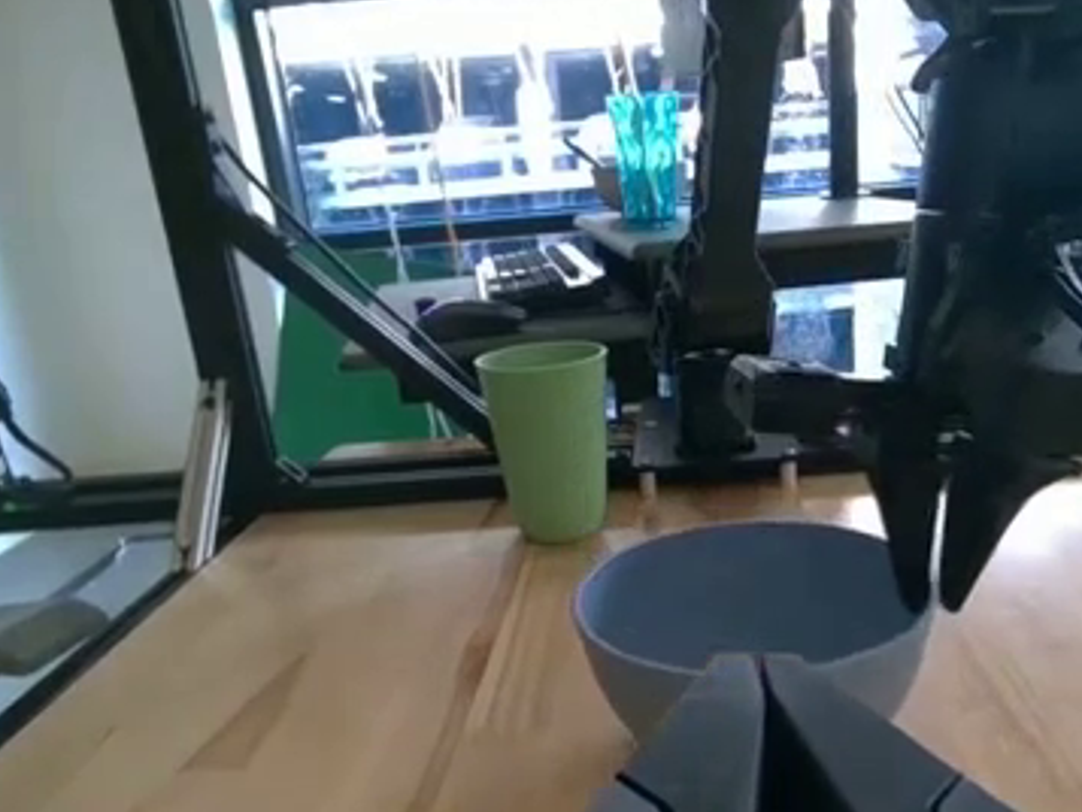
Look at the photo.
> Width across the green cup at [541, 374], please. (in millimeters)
69 mm or so.
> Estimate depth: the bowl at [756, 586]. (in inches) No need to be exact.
Estimated at 18 in.
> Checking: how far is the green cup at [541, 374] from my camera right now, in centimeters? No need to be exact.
It's roughly 62 cm from the lens.
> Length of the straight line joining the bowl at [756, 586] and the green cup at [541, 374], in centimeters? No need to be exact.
My estimate is 24 cm.
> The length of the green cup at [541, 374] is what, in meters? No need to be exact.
It's 0.14 m long.
